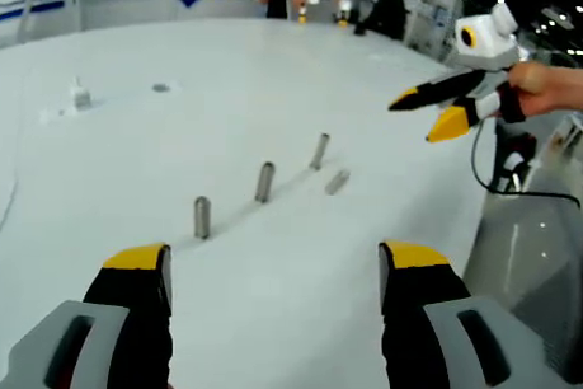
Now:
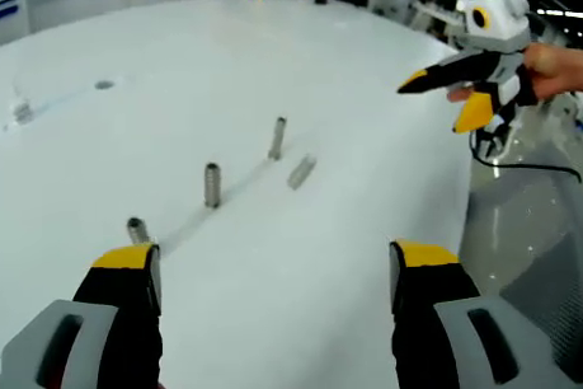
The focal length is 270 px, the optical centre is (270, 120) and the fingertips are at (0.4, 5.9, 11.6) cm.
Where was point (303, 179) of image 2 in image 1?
[338, 188]
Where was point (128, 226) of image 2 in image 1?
[196, 204]
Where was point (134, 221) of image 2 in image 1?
[201, 199]
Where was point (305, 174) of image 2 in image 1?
[340, 185]
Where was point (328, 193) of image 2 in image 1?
[358, 202]
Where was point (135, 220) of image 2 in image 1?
[202, 198]
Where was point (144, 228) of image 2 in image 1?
[208, 206]
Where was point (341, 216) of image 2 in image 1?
[367, 222]
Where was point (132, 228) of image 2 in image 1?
[199, 205]
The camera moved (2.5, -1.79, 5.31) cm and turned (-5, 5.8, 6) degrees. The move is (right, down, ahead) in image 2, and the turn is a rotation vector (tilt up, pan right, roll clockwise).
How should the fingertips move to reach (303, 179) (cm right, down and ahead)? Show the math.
Match in image 1: (338, 188)
Lens distortion: small
Corrected for the turn = (338, 188) rotated by (5, -5.8, -6) degrees = (314, 157)
Disparity in y = 157 − 179 = -22 px
Pixels from centre = 157 − 120 = 37 px
Depth = (focal length × move down − pixels from centre × move ahead) / disparity = (270 × (-1.79) − 37 × 5.31) / (-22) = (-483.3 − 196.47) / (-22) = -679.77 / (-22) = 30.9 cm
Right of the camera = (x − centre x) × depth / focal length = (303 − 270) × 30.9 / 270 = 3.8 cm
Down from the camera = (y − centre y) × depth / focal length = (179 − 120) × 30.9 / 270 = 6.8 cm
From the fingertips = (right, down, depth) − fingertips = (3.8, 6.8, 30.9) − (0.4, 5.9, 11.6) = (3.4, 0.9, 19.3) cm
Is that point where the fingertips would close? no
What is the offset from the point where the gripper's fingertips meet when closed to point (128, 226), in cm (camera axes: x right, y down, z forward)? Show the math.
Match in image 1: (196, 204)
Lens distortion: too large to triangulate
Depth by eye ≈ 17.3 cm
Right of the camera ≈ -10.7 cm
Down from the camera ≈ 8.1 cm
From the fingertips = (right, down, depth) − fingertips = (-10.7, 8.1, 17.3) − (0.4, 5.9, 11.6) = (-11.1, 2.2, 5.7) cm
Is that point where the fingertips would close? no
